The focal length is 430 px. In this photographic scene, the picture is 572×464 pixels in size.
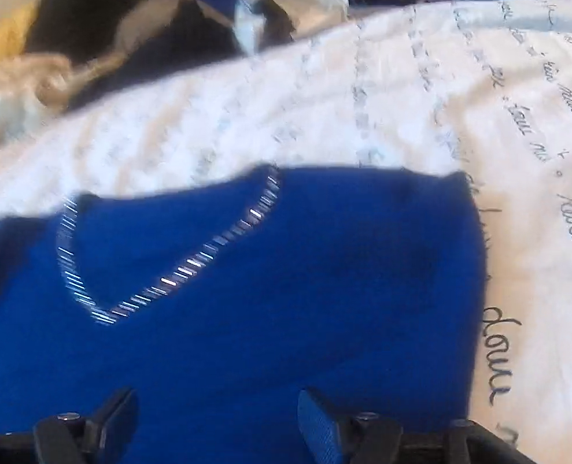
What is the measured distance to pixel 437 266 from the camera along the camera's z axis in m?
0.202

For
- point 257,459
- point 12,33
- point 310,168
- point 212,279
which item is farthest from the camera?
point 12,33

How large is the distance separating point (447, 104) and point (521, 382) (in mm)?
245

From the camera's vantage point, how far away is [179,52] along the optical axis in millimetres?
643

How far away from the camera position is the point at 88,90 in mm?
666

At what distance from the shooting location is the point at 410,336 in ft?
0.579

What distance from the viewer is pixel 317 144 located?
0.333m

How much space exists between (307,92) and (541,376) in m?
0.335

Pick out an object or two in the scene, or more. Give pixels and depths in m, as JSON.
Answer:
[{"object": "bed", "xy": [543, 150], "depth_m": 0.263}, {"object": "blue sweater", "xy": [225, 323], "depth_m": 0.216}]

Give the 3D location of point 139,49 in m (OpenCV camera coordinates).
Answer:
(-0.237, -0.321, 0.668)

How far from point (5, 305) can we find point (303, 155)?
0.841 feet

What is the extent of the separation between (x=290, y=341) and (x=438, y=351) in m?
0.069

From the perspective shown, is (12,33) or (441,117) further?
(12,33)

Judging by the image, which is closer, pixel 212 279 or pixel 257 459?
pixel 257 459

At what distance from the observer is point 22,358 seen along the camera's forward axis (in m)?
0.231

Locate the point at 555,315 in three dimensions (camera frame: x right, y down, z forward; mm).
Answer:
(129, 33, 173)

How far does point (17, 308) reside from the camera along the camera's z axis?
270 millimetres

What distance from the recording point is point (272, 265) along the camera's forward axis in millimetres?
235
